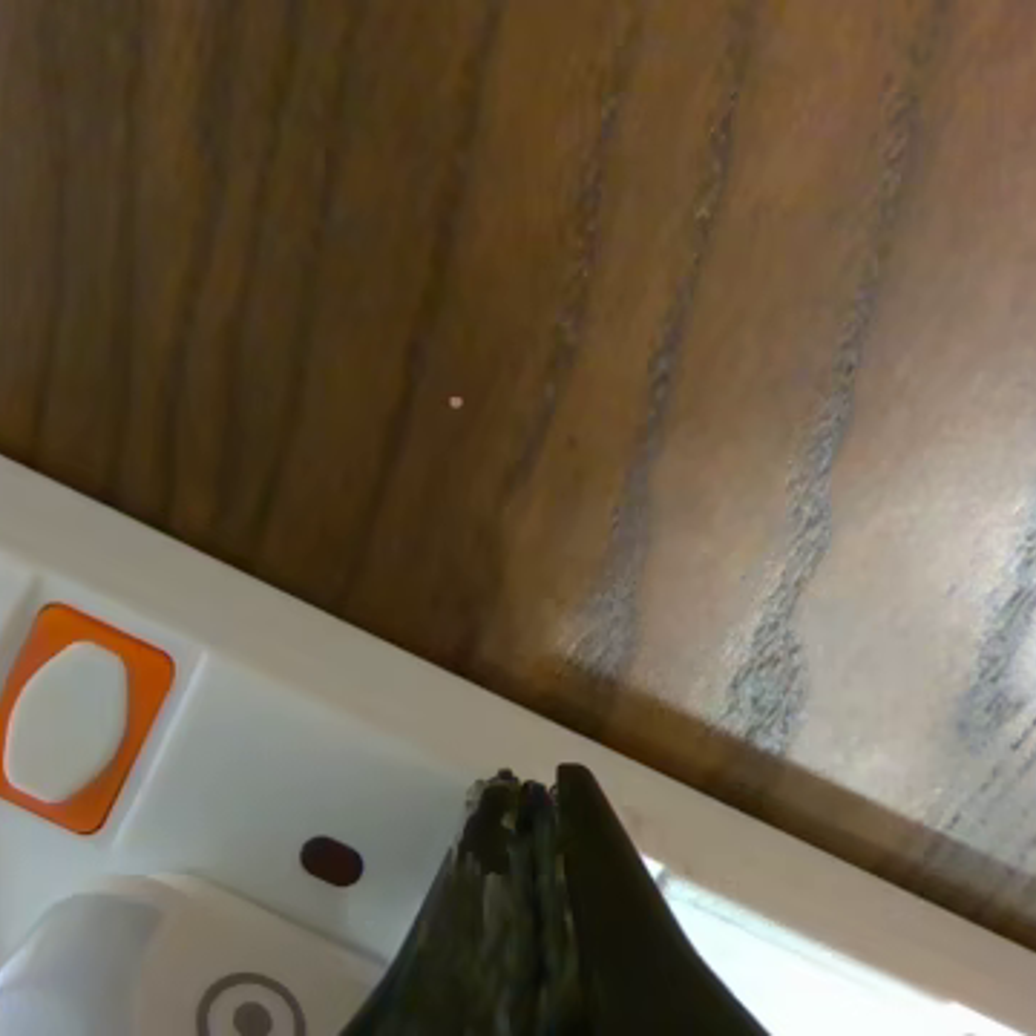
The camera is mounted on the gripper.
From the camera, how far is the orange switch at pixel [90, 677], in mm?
About 96 mm
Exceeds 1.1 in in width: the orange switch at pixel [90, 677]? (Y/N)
N
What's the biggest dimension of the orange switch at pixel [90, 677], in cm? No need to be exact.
About 2 cm
